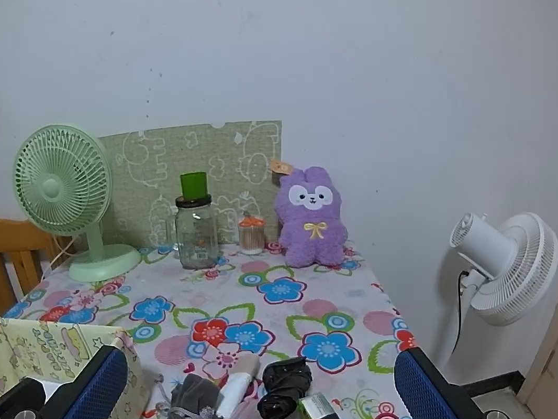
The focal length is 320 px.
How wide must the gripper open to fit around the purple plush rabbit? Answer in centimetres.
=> 11.9 centimetres
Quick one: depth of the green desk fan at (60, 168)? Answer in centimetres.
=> 47.2 centimetres
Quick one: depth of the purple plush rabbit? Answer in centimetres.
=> 62.9 centimetres
